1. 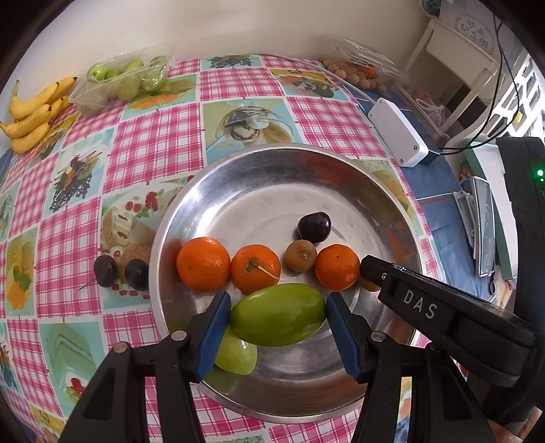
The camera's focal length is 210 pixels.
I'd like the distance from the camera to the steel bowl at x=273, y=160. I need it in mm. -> Maybe 184 mm.
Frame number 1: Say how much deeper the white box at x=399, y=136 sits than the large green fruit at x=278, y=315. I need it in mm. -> Around 140 mm, I think.
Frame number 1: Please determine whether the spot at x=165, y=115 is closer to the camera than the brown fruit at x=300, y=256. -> Nope
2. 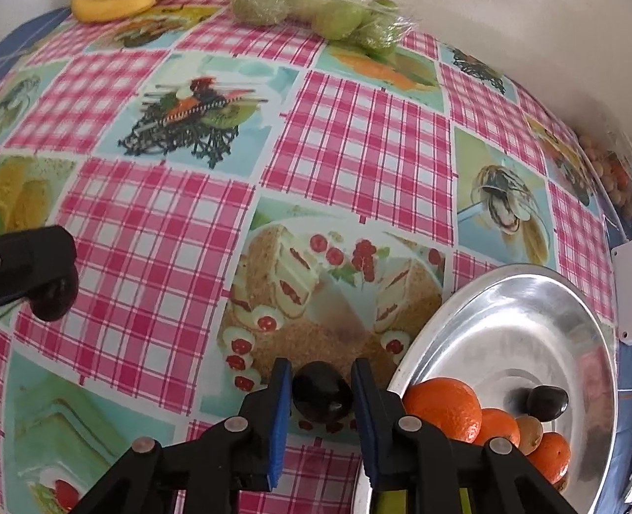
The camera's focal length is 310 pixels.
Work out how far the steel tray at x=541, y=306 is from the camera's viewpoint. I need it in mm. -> 159 mm, roughly.
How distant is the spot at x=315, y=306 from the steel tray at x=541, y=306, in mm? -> roughly 152 mm
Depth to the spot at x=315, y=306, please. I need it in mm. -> About 148 mm from the camera.
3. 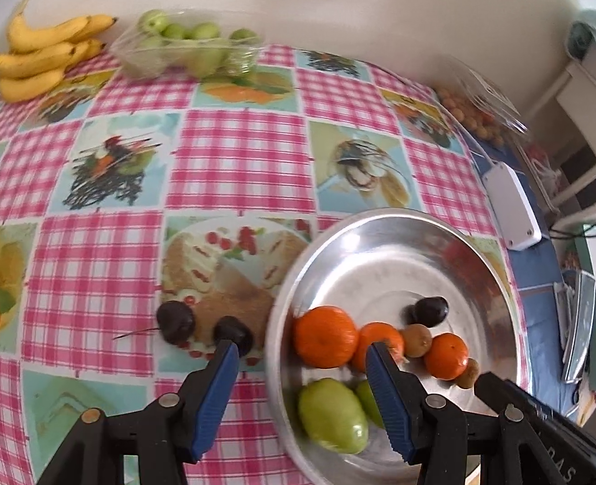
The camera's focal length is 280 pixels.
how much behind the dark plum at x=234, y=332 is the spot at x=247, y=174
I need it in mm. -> Something like 79 mm.
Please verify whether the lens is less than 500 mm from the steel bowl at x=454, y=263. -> Yep
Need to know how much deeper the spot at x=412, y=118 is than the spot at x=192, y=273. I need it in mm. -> 156 mm behind.
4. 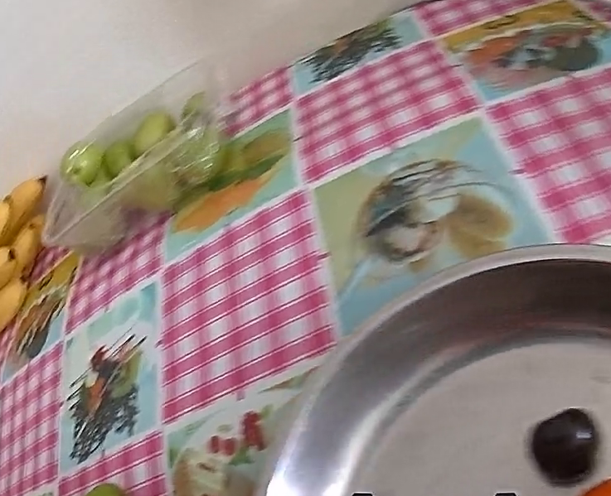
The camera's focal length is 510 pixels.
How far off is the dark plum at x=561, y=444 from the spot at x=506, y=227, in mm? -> approx 125 mm
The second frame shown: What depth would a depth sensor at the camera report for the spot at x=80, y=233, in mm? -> Its depth is about 136 mm.
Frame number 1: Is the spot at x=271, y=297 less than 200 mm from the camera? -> Yep
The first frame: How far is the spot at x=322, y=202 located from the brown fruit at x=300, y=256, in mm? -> It's about 72 mm.
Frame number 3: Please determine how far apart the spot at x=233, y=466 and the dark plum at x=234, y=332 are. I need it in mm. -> Roughly 93 mm in a straight line.
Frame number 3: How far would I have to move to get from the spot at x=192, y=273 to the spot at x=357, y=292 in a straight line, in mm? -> About 124 mm.
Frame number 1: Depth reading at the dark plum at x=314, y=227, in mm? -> I'd estimate 169 mm.
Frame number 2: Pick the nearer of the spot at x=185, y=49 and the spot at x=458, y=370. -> It's the spot at x=458, y=370.
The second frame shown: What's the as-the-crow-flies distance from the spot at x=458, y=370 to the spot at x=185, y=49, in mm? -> Around 321 mm.
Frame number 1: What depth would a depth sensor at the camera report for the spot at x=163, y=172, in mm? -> The spot at x=163, y=172 sits about 187 mm away.
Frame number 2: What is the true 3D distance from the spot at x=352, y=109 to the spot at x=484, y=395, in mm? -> Somewhere around 211 mm.
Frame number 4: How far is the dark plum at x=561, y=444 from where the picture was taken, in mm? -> It's about 150 mm away.
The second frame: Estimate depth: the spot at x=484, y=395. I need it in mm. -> Its depth is about 147 mm.
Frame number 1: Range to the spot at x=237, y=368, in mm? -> Maybe 120 mm.
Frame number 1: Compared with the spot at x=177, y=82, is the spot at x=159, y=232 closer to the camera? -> Yep
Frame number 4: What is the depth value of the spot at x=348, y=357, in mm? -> Somewhere near 208 mm.
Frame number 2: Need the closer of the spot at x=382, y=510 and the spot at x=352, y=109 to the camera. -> Looks like the spot at x=382, y=510.
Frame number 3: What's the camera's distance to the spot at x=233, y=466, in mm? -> 135 mm.
